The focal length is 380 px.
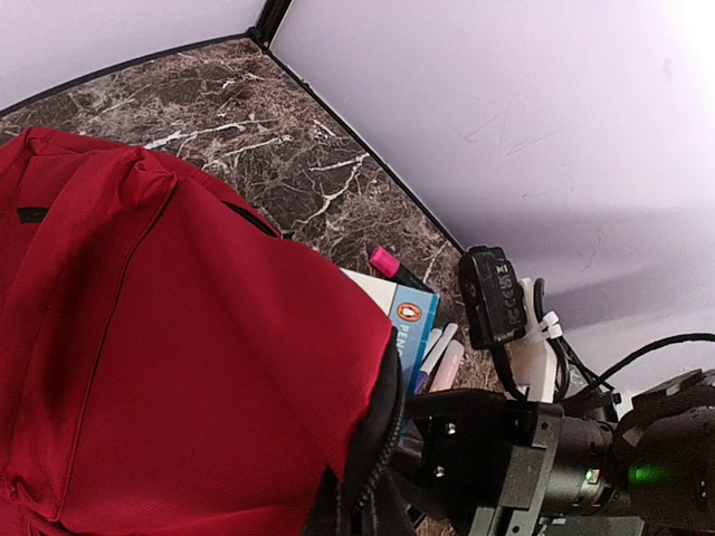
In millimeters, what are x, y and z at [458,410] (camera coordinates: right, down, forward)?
(50, 63, 159)

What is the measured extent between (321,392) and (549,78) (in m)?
0.495

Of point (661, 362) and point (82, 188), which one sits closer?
point (82, 188)

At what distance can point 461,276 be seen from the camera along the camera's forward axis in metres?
0.214

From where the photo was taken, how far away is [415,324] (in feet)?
0.634

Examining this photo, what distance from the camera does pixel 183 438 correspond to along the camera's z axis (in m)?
0.147

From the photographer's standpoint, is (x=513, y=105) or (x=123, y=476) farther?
(x=513, y=105)

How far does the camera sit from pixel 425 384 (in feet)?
1.378

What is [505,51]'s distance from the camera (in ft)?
1.390

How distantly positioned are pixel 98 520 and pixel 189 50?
0.573m

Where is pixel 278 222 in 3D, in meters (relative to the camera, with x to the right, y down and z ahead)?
(-0.077, -0.052, 0.421)

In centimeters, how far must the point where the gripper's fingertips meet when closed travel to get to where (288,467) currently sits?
4.3

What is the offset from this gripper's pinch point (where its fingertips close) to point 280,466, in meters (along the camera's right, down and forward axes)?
(-0.027, 0.018, 0.034)

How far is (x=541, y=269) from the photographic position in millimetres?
566

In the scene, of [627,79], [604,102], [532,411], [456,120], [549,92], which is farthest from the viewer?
[456,120]

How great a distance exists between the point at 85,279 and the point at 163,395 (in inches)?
2.93

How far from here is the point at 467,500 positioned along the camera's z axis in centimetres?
14.0

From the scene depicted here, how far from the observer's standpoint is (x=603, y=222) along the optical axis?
46.3cm

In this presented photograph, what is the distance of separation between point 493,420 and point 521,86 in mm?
454

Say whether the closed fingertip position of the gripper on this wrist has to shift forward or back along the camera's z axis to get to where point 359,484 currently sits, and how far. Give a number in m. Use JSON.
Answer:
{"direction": "back", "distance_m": 0.019}

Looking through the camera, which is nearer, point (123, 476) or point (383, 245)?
point (123, 476)

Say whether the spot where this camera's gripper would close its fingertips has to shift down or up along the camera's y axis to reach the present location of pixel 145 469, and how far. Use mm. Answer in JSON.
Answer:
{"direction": "down", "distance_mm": 39}

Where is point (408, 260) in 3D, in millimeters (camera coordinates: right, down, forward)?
(78, -11, 494)

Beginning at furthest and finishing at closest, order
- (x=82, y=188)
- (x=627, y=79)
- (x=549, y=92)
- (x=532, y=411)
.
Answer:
(x=549, y=92), (x=627, y=79), (x=82, y=188), (x=532, y=411)

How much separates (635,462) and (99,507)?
260 mm

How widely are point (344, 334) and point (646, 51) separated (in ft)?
1.635

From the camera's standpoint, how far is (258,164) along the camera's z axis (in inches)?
17.43
